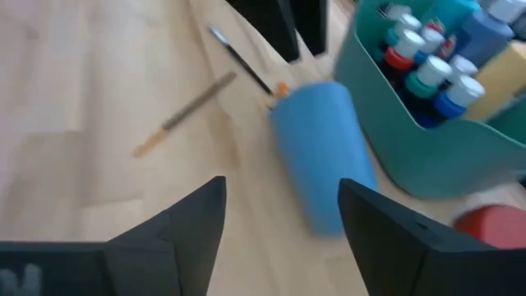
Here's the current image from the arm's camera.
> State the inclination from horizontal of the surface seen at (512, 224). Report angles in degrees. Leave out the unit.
1
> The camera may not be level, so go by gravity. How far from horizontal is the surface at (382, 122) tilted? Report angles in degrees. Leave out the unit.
81
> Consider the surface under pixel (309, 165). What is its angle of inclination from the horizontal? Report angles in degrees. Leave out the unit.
60
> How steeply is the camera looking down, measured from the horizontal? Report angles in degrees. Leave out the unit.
50
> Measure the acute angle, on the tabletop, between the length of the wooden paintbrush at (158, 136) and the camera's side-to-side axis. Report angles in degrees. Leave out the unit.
61
